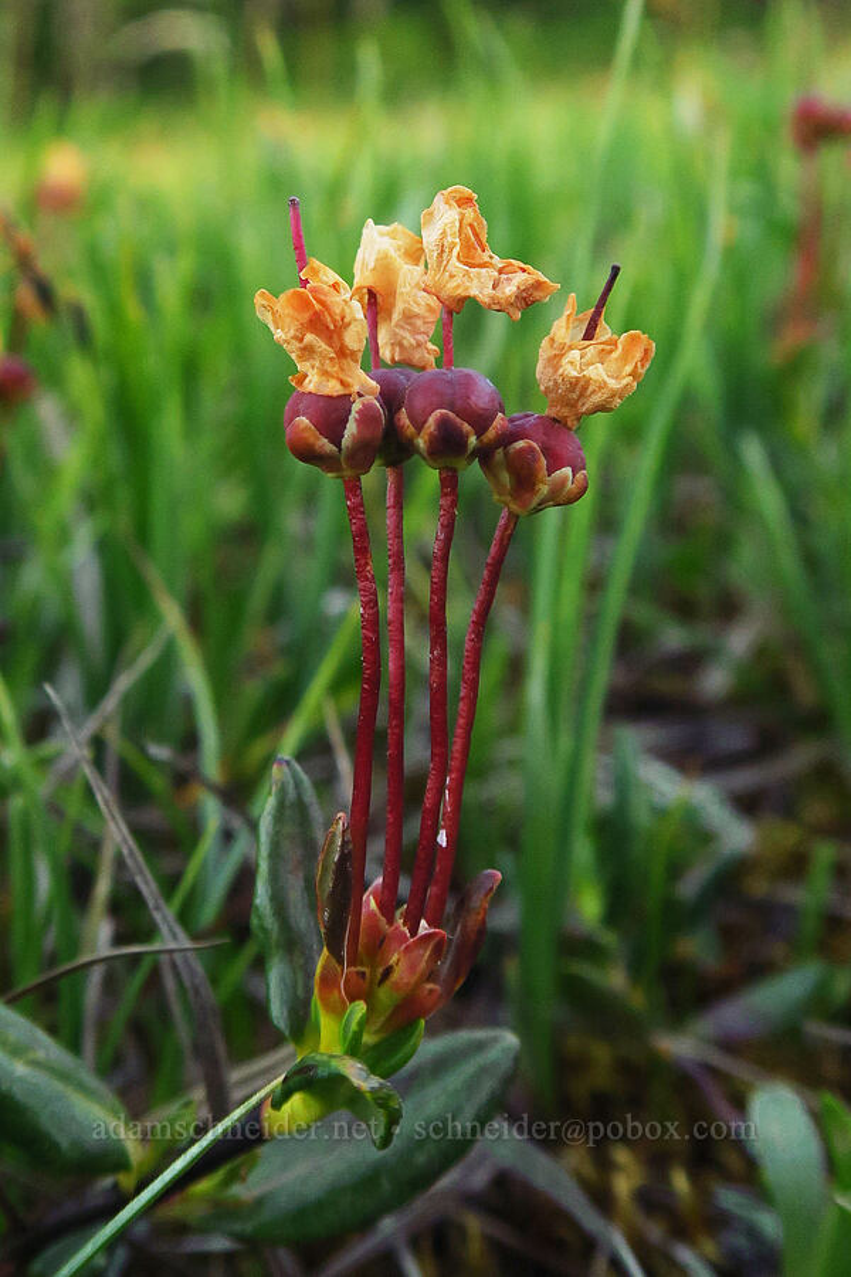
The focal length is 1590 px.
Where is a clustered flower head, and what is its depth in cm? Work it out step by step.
Pixel: (447, 434)
Edge pixels: (383, 1073), (454, 186)
Size in pixels = sqrt((454 - 383)**2 + (1073 - 186)**2) = 890 px
Real size ~ 4.6 cm
Depth = focal length * real size / size in pixels = 1590 * 4.6 / 890 = 8.2 cm
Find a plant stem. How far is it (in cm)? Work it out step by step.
Pixel: (365, 704)
Edge pixels: (356, 478), (356, 959)
Size in pixels = 959 - 478 = 481 px
Real size ~ 2.5 cm
Depth = focal length * real size / size in pixels = 1590 * 2.5 / 481 = 8.3 cm
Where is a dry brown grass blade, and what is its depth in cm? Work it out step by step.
Pixel: (169, 931)
Edge pixels: (46, 684), (229, 1110)
Size in pixels = sqrt((229 - 46)**2 + (1110 - 684)**2) = 464 px
Real size ~ 2.8 cm
Depth = focal length * real size / size in pixels = 1590 * 2.8 / 464 = 9.6 cm
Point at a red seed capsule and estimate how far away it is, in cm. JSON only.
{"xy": [536, 466], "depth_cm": 8.1}
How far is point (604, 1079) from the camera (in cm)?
12.8
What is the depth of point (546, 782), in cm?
11.9
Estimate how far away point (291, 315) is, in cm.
7.9
